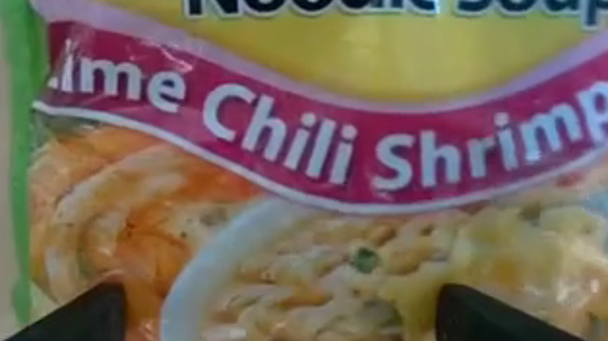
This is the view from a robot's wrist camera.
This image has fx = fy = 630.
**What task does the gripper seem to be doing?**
Handling a noodle soup packet

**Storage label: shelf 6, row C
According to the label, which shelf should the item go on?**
It should go on shelf 6.

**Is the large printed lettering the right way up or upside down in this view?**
The lettering is the right way up.

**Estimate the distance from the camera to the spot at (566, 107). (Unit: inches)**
Maybe 4.5 inches.

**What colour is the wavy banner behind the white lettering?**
The banner is a deep pink or magenta.

